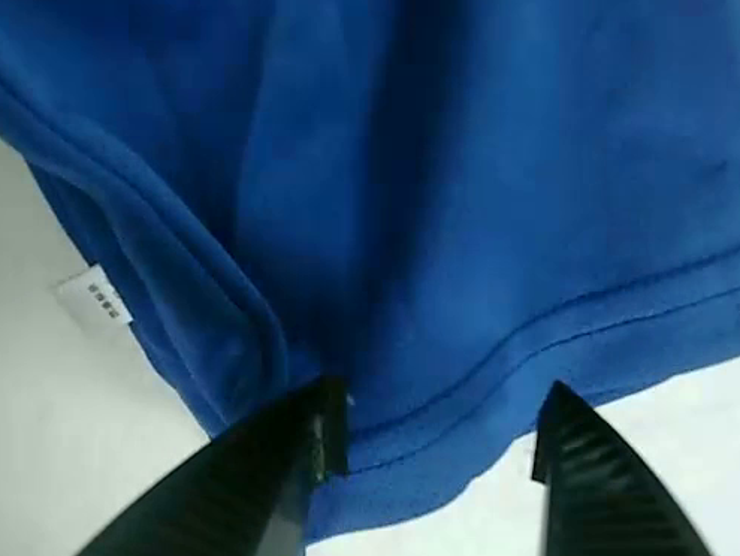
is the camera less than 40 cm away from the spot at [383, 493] Yep
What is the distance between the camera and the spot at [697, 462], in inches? 6.7 in
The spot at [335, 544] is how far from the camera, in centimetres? 17.8 cm
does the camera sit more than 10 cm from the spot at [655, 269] Yep
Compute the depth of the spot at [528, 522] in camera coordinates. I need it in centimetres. 17.7 cm
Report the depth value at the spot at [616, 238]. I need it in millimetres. 149 mm
